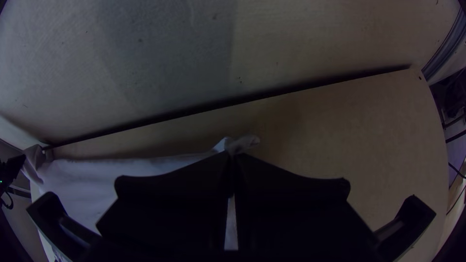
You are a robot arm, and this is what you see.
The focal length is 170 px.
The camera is 14.7 centimeters above the work surface.
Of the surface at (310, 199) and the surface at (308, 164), the surface at (310, 199) is higher.
